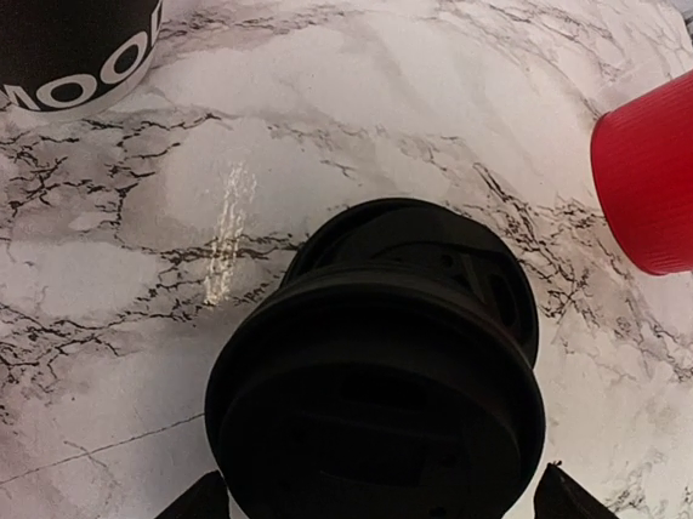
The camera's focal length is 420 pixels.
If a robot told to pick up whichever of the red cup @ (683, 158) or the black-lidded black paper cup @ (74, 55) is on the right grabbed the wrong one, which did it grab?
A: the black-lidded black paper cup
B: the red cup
A
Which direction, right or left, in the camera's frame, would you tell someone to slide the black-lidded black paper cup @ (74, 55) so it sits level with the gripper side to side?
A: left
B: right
B
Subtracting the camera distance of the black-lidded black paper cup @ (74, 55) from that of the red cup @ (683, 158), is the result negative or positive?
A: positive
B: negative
A
